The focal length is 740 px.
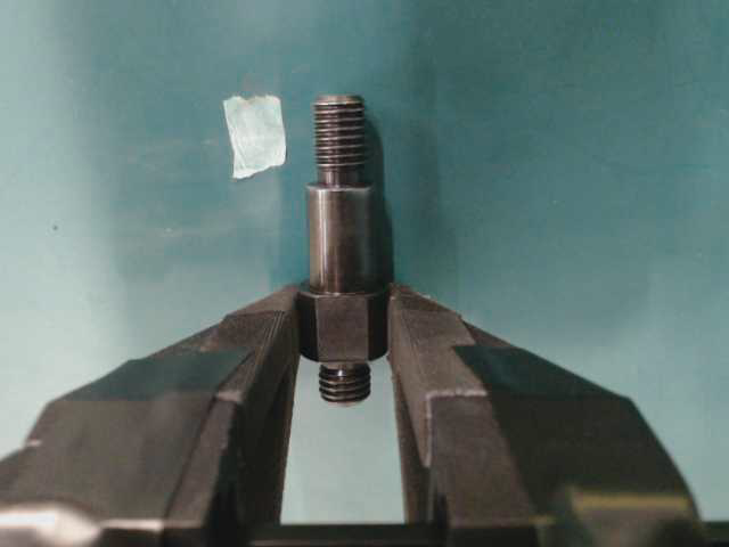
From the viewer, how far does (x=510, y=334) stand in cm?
17.5

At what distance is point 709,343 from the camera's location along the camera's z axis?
0.177 meters

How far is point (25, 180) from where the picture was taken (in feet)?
0.519

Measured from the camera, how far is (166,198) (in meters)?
0.161

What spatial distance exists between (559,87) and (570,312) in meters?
0.052

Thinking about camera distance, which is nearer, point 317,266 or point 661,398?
point 317,266

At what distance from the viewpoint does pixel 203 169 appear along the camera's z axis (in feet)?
0.520

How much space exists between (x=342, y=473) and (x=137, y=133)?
0.095m

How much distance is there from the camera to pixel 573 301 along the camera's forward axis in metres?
0.172

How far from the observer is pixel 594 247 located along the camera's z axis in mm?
167

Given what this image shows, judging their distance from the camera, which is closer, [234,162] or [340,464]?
[234,162]

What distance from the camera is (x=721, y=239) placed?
0.168 m

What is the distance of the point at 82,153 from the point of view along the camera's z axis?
0.157 metres

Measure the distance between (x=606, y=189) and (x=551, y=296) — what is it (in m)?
0.027

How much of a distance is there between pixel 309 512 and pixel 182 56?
0.115 metres

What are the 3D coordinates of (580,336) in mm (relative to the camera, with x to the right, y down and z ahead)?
(52, 12, 175)

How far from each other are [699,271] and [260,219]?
0.332 feet

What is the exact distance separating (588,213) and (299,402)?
0.264ft

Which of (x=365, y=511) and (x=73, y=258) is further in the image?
(x=365, y=511)

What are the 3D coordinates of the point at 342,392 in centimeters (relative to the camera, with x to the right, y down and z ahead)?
(-0.4, 2.4, 16.2)

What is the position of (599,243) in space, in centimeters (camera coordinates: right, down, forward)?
(5.4, -0.9, 16.7)
